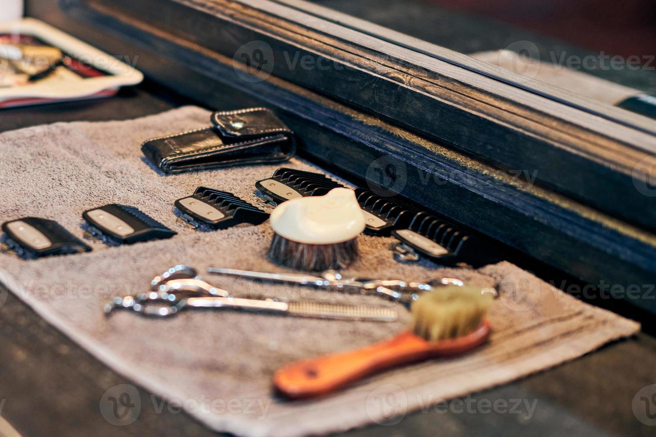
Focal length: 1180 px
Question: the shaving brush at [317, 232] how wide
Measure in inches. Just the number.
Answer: 2.2

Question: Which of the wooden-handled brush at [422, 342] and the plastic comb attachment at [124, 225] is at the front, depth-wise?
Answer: wooden-handled brush

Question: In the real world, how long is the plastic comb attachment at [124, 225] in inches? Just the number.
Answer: 2.2

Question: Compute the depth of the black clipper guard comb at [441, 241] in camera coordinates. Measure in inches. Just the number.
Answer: 28.0

